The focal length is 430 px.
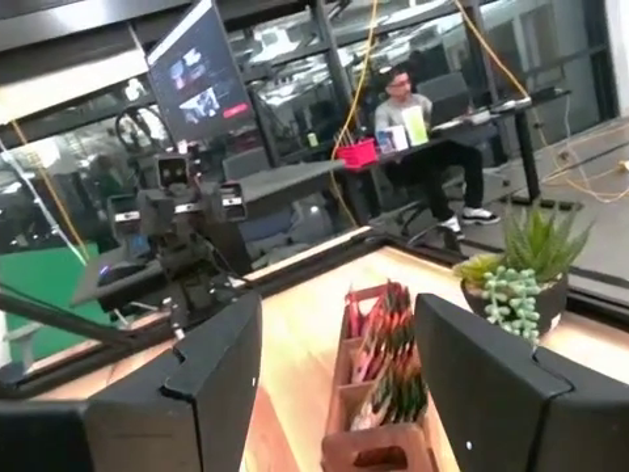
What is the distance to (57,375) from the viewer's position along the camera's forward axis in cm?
69.1

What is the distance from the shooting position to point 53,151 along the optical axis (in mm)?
3431

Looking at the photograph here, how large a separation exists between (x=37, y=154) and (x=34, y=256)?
0.85 meters

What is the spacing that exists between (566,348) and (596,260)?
7.283 ft

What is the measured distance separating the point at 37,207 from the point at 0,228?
323mm

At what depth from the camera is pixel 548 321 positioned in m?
0.41

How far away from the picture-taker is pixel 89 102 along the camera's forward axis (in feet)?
11.30

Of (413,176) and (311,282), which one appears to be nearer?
(311,282)

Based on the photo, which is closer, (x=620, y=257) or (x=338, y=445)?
(x=338, y=445)

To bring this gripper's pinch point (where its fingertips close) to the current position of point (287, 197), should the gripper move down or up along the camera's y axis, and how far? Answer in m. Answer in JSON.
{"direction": "up", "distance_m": 0.122}

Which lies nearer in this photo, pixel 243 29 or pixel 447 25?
pixel 243 29

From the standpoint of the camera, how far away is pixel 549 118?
4492 mm

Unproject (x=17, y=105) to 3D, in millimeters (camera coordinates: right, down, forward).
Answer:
(-2367, -1038, 3289)

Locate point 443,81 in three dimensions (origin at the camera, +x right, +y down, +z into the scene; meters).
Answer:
(1.269, -1.516, 4.183)

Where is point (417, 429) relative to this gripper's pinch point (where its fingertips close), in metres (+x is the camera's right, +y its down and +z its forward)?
(0.061, 0.113, 0.178)

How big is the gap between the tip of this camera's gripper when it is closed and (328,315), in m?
0.53

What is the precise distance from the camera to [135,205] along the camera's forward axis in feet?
1.83

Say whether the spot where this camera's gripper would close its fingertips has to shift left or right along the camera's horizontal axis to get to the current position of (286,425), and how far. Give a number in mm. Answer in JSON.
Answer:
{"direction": "left", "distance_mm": 36}

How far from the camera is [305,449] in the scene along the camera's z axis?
0.38 meters

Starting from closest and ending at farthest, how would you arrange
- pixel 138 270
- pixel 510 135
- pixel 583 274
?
pixel 138 270
pixel 583 274
pixel 510 135

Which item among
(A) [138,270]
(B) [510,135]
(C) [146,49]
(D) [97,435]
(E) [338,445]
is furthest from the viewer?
(B) [510,135]

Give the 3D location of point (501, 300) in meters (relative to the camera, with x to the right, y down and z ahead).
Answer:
(0.174, 0.061, 0.398)

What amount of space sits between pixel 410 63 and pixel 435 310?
4.58 meters

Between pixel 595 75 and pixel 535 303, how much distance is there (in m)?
5.73

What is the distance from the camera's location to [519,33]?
4.54 meters

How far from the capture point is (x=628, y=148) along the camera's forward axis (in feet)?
12.61

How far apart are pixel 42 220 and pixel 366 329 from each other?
3808 mm
